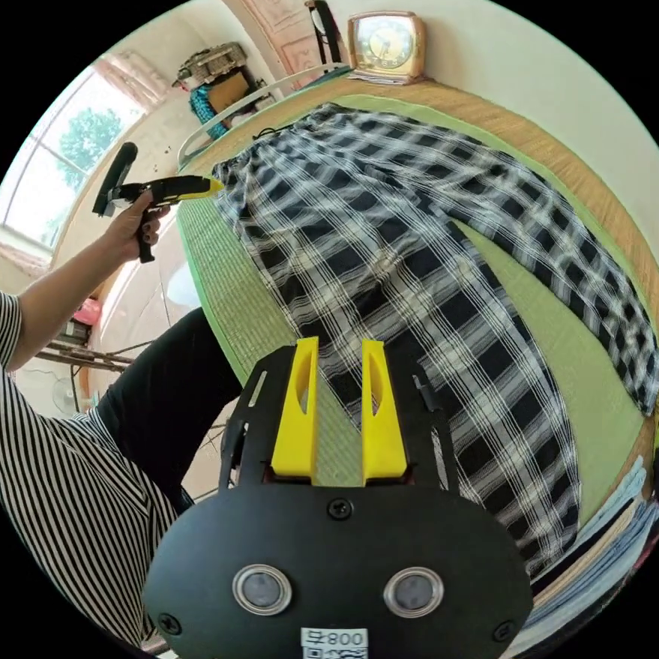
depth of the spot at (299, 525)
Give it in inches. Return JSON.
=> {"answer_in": 1.4}
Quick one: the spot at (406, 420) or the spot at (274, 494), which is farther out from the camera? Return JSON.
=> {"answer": "spot at (406, 420)"}
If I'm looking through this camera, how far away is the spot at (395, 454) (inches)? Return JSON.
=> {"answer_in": 2.3}
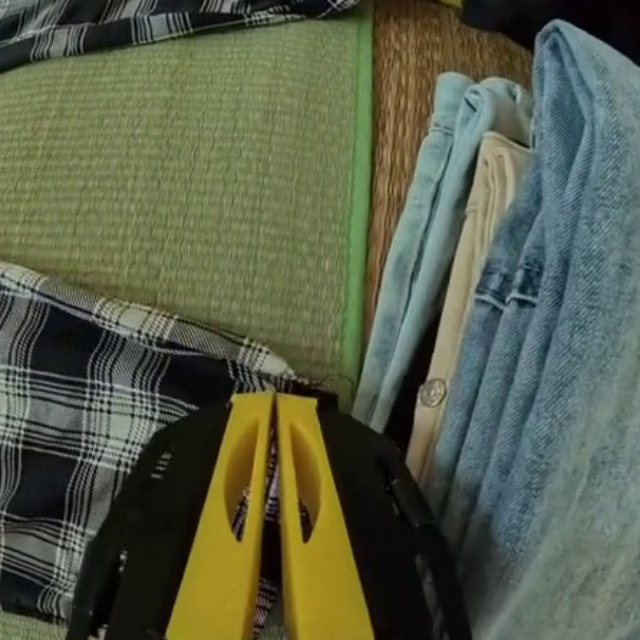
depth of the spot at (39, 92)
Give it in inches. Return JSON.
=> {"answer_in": 6.1}
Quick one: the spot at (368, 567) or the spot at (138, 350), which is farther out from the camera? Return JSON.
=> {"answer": "spot at (138, 350)"}
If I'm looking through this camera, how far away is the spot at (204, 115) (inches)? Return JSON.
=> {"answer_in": 6.5}
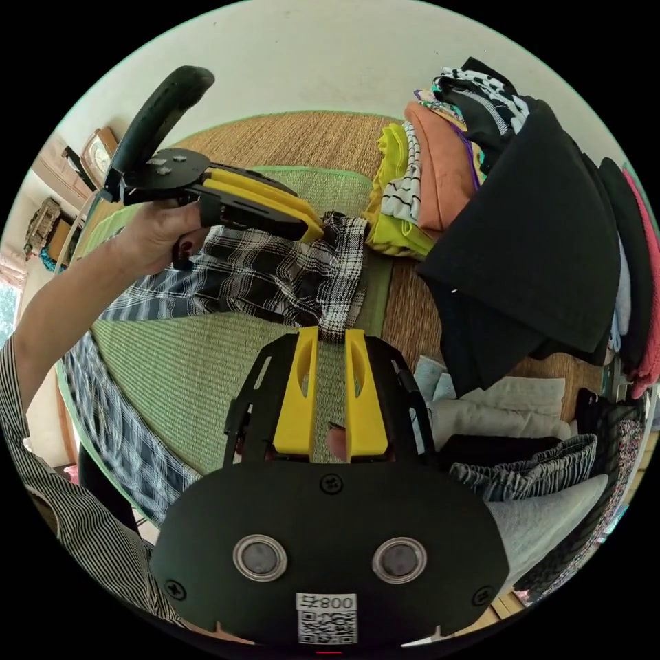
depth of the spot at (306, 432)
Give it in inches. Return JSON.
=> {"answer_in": 2.5}
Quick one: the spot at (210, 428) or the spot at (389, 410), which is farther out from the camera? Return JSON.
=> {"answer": "spot at (210, 428)"}
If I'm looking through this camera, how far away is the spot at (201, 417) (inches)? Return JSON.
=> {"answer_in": 6.6}
